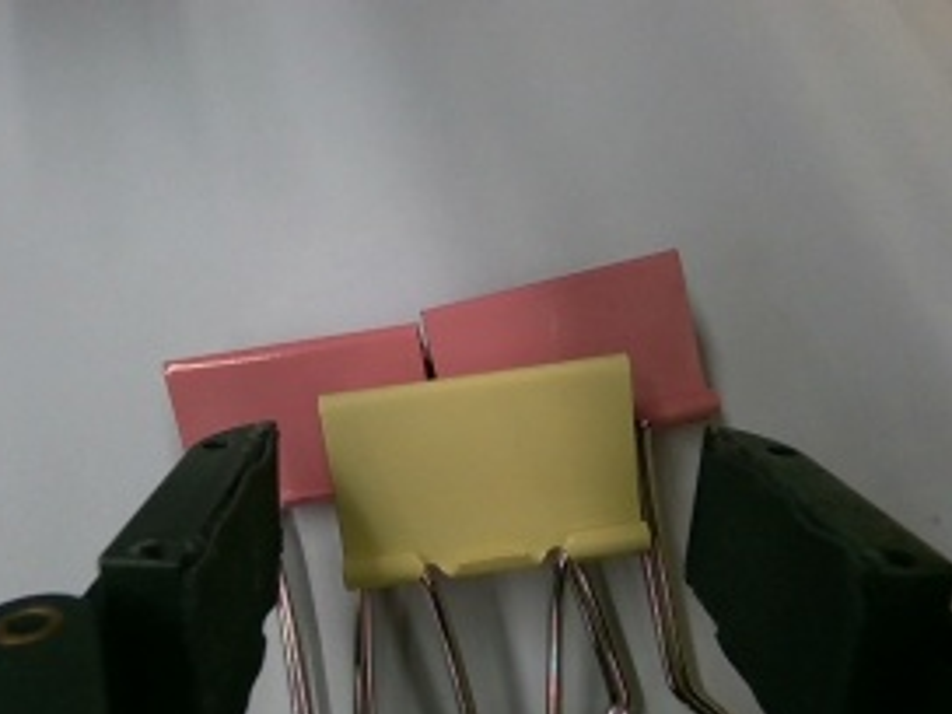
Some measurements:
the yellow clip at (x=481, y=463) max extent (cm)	4.0
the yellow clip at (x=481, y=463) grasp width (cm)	2.6
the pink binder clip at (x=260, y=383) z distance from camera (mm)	118
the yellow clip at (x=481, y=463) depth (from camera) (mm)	100
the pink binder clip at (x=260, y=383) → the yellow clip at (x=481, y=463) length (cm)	3.9
